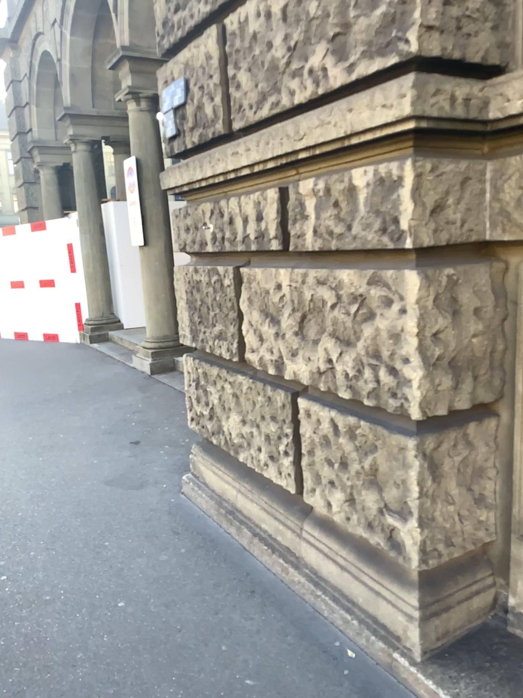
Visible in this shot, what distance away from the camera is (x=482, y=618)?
77.2 inches

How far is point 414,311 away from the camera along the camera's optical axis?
171 centimetres

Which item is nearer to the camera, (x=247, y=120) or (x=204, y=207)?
(x=247, y=120)

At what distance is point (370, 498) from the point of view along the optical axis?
6.47 ft

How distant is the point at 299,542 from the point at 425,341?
117 centimetres

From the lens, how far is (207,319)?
2.95 m

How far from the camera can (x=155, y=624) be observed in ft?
7.42

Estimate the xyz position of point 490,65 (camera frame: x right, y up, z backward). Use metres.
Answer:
(0.66, 0.79, -1.64)

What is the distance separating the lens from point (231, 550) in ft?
8.99

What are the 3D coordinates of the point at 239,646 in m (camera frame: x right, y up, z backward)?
(-0.08, -1.11, -2.10)

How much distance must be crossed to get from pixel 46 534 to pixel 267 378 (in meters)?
1.58

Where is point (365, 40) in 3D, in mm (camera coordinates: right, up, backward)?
(315, 902, -1721)

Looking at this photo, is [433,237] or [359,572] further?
[359,572]

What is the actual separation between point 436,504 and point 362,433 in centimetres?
33

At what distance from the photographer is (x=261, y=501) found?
2725mm

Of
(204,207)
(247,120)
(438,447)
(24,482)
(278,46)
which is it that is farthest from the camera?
(24,482)

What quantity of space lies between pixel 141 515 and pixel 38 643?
1024 mm

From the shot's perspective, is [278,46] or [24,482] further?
[24,482]

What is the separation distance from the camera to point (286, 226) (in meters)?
2.19

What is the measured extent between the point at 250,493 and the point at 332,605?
2.50 ft

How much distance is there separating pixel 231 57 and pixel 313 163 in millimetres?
700

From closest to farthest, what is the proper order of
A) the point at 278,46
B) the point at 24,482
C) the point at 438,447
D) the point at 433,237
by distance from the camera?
the point at 433,237, the point at 438,447, the point at 278,46, the point at 24,482

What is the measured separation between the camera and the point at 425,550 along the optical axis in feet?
6.00
